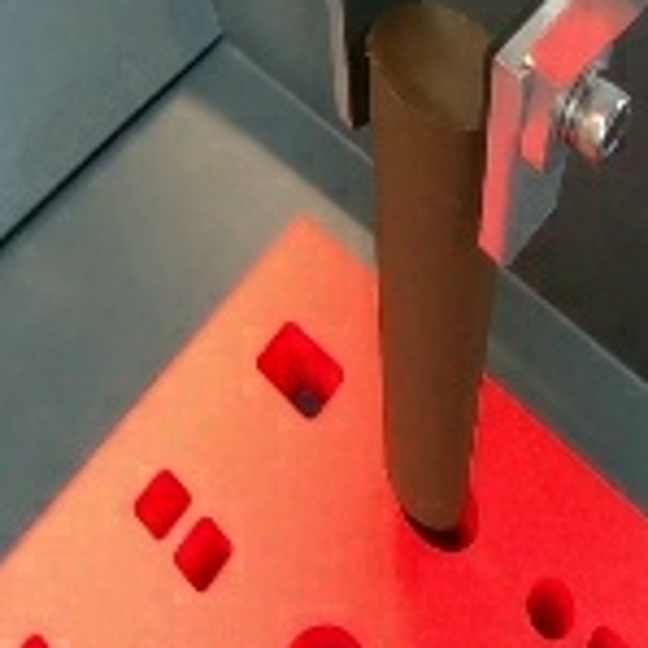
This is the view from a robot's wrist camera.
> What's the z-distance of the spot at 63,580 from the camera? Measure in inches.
Approximately 10.8 inches.
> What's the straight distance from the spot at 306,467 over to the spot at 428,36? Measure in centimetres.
Just about 17.2 centimetres.
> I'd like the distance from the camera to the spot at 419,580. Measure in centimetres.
The camera is 25.9 centimetres from the spot at 419,580.
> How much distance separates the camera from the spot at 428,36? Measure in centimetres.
13.9 centimetres.
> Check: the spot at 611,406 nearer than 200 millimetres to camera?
No
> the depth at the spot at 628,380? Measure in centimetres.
33.5 centimetres from the camera.
